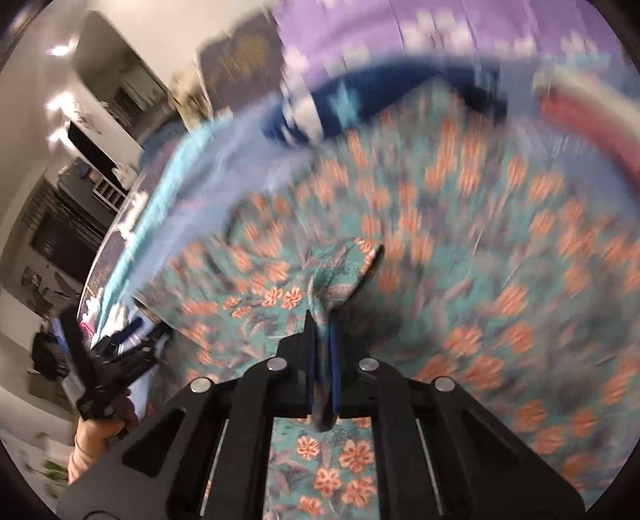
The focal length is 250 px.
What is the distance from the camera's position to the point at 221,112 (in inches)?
39.71

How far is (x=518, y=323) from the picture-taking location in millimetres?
107

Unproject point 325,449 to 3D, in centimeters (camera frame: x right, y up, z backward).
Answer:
(0.3, -12.2, -11.7)

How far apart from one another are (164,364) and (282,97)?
0.79 metres

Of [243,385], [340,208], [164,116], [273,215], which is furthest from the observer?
[164,116]

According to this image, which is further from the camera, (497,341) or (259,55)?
(259,55)

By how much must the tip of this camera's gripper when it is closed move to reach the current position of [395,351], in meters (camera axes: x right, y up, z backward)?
(0.045, -0.024, -0.008)

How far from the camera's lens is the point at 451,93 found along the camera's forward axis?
0.15 metres

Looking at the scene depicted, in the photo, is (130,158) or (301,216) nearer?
(301,216)

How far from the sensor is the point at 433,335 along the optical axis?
13.2 cm

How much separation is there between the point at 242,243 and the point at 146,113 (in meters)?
4.03

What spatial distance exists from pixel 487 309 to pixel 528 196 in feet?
0.30

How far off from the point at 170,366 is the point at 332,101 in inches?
14.32

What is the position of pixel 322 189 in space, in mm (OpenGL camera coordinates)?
(2, 65, -245)

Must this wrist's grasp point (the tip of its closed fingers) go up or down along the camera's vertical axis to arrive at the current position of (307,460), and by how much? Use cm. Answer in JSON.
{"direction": "down", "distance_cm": 9.6}

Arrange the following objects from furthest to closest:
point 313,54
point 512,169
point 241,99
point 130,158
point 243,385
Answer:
point 130,158, point 241,99, point 313,54, point 512,169, point 243,385

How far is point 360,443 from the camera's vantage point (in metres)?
0.11

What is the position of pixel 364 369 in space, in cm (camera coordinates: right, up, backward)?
(1.4, -3.8, -7.4)

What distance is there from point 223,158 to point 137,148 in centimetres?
263.5

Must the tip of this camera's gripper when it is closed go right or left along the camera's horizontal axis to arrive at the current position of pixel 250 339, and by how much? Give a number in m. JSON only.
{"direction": "left", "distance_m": 0.059}

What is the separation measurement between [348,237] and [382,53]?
78.5 cm

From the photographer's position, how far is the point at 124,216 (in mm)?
672

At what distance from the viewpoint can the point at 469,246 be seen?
0.15 m

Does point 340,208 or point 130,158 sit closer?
point 340,208

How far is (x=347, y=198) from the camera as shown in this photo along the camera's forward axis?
0.730ft

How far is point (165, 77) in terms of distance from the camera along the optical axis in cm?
110.4

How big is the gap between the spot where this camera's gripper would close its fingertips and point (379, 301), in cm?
4.8
